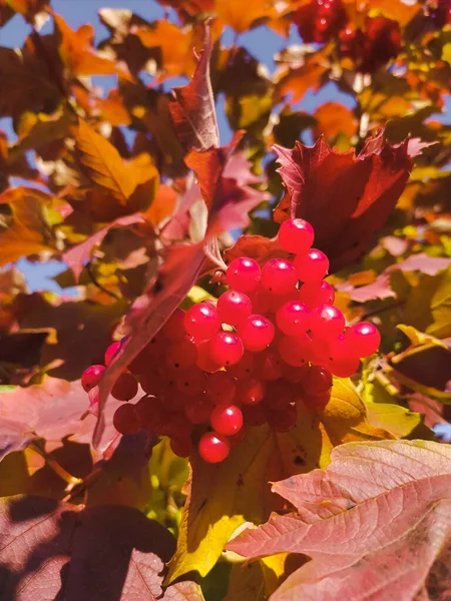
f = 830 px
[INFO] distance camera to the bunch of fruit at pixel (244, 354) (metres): 0.219
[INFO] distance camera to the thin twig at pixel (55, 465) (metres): 0.257
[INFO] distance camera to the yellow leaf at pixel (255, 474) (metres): 0.237
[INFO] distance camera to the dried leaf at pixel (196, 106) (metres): 0.243
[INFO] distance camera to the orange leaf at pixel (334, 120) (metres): 0.435
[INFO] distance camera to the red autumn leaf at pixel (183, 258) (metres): 0.181
